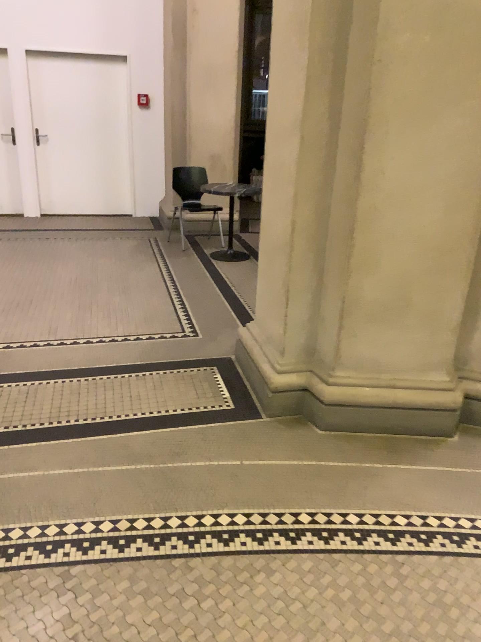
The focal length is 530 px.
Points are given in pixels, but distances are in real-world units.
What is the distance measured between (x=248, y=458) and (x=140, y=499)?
52 centimetres

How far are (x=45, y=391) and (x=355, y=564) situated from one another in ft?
5.94

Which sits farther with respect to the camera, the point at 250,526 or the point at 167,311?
the point at 167,311

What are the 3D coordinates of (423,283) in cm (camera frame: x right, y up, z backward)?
(84, 14, -245)

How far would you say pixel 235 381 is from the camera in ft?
9.98

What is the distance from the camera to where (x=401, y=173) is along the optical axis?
2.27 metres

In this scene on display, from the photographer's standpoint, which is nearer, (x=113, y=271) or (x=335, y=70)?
(x=335, y=70)

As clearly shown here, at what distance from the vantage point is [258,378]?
2.93m

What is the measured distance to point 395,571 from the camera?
6.01ft

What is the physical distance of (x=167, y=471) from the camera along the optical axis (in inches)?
89.5

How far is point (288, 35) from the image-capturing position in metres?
2.37

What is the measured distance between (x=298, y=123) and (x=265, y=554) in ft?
5.92

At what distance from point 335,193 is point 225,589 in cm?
167

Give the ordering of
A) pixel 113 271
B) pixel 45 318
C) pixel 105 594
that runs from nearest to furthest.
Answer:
pixel 105 594
pixel 45 318
pixel 113 271

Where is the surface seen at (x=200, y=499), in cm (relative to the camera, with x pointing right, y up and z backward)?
(-15, -73, -212)

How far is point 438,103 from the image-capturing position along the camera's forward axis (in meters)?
2.17

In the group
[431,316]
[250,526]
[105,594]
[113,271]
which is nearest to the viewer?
[105,594]

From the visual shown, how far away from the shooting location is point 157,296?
4.33m

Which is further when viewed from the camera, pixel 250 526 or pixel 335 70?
pixel 335 70

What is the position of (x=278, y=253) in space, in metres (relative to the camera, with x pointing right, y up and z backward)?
(0.19, 0.30, -2.61)

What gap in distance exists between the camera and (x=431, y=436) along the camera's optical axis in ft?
8.62

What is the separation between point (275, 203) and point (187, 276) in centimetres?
241

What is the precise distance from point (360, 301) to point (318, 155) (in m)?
0.69
